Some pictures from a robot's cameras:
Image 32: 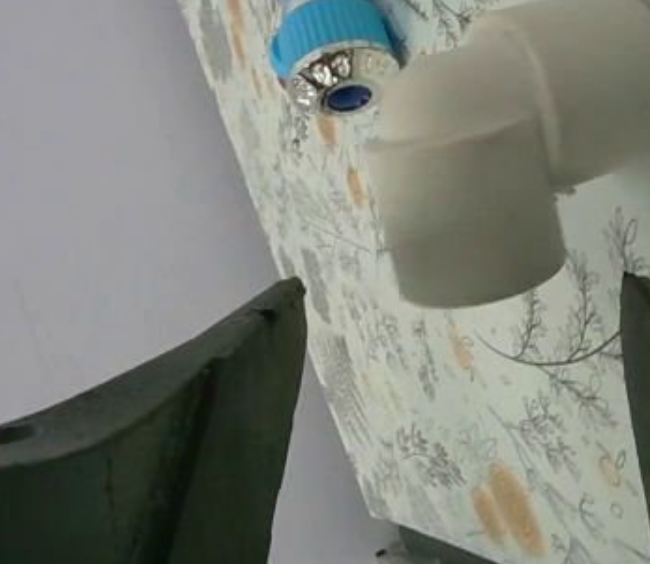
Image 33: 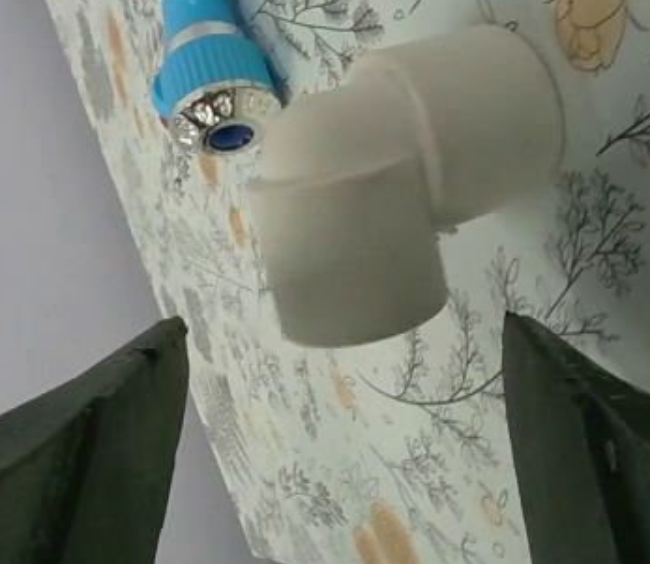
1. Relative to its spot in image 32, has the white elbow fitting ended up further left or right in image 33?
Left.
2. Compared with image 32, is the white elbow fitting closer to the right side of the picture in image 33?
No.
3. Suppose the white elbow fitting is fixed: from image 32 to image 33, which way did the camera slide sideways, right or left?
Right.
